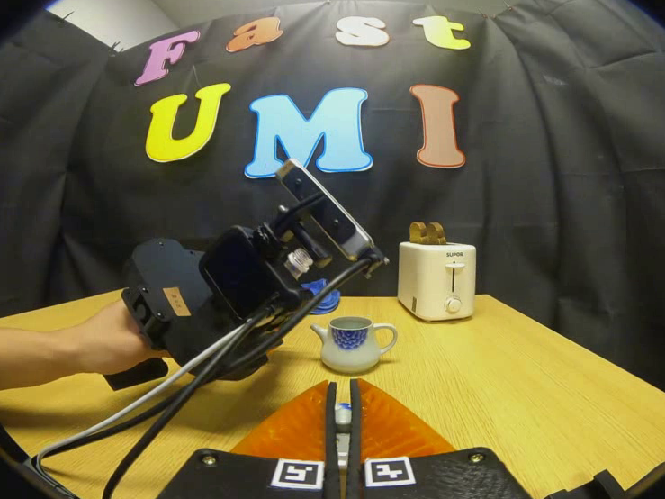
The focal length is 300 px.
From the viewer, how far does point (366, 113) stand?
0.736m

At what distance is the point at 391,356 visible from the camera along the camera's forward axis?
1.262 ft

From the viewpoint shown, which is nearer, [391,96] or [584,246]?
[584,246]

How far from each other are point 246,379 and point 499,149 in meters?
0.901

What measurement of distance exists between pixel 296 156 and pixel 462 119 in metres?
0.511

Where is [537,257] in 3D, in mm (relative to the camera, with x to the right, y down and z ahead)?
(552, 18, 631)

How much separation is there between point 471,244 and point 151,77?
1.351m

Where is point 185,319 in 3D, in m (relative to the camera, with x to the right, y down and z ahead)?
(-0.096, 0.051, 0.165)

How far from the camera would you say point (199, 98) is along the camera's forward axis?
0.761 meters

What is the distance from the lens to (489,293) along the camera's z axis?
727 mm

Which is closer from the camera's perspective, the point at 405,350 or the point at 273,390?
the point at 273,390

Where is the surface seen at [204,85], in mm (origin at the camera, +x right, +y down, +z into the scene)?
(-446, -649, 769)

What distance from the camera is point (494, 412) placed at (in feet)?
0.691

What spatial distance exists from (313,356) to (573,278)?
0.652 meters

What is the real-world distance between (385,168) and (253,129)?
406 mm

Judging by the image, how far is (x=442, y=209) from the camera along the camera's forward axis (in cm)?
73.3

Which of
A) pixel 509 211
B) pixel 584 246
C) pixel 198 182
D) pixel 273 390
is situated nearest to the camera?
pixel 273 390

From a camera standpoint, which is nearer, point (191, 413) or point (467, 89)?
point (191, 413)

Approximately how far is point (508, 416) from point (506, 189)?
0.708 metres

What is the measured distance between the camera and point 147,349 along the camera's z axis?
17.5cm

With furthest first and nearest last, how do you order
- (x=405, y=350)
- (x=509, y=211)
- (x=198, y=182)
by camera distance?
1. (x=198, y=182)
2. (x=509, y=211)
3. (x=405, y=350)

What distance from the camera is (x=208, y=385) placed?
0.297 metres

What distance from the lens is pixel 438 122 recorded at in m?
0.725
